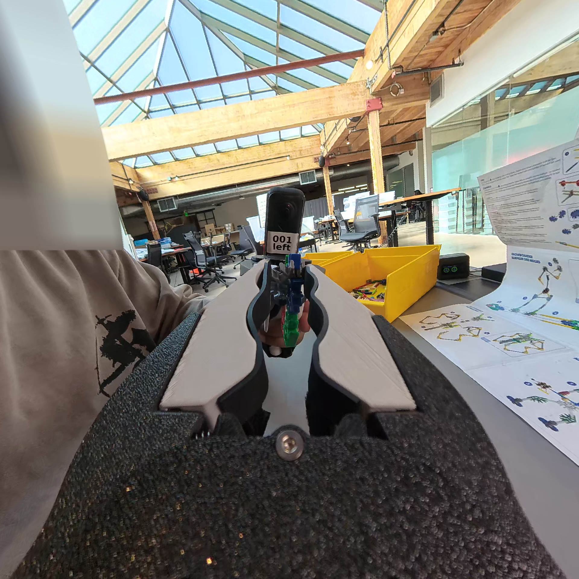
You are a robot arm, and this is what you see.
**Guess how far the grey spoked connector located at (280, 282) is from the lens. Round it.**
15 cm

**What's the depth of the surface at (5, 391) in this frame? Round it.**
19 cm

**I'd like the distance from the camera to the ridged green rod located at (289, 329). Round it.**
15 cm

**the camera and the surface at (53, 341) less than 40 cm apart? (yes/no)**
yes

